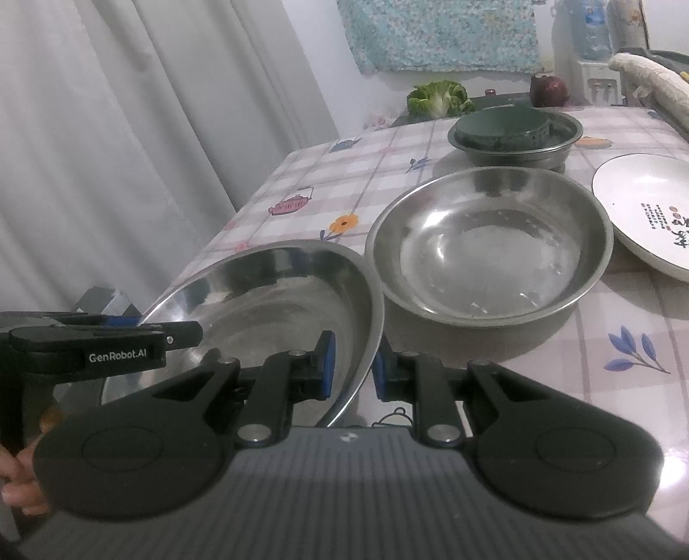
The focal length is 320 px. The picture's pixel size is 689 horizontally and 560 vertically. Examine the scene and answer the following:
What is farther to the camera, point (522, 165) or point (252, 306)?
point (522, 165)

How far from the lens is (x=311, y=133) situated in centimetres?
182.3

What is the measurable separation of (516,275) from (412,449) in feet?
0.674

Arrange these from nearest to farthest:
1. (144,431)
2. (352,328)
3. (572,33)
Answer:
1. (144,431)
2. (352,328)
3. (572,33)

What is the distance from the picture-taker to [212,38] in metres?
1.254

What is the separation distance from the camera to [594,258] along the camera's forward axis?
0.171m

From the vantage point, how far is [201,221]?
1.356 m

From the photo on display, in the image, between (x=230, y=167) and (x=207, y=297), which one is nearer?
(x=207, y=297)

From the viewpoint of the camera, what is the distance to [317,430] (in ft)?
0.191

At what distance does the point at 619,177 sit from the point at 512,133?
0.400ft

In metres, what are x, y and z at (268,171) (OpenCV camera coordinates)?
(-0.434, -0.509, 1.669)

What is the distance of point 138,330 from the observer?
0.140 metres

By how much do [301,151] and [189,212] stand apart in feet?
2.798

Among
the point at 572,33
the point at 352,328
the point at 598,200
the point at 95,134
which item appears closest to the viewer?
the point at 352,328

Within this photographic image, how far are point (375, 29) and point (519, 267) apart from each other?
2136mm

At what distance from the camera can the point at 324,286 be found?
0.657ft

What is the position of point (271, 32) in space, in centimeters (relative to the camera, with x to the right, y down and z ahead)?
(-43.3, -130.3, 142.7)

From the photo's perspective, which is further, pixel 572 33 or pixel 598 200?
pixel 572 33

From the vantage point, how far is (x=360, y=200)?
403mm

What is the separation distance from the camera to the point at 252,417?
0.202ft

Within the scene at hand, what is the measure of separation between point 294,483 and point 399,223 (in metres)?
0.264

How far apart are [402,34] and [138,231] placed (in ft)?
6.228

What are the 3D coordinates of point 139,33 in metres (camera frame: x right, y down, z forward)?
(-0.871, -0.964, 0.858)
